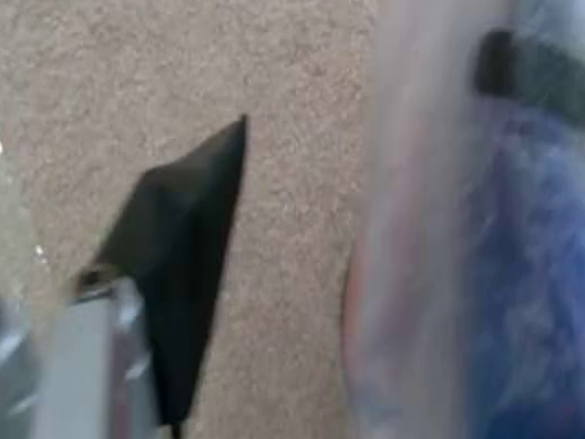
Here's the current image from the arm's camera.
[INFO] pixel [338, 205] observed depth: 32.7 cm
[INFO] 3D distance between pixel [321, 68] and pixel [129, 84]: 11.4 cm
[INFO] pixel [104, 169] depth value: 31.2 cm
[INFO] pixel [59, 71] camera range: 31.6 cm
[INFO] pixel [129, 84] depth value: 32.0 cm
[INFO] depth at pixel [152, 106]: 32.0 cm
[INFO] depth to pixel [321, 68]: 33.6 cm
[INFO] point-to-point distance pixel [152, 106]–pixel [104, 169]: 3.7 cm
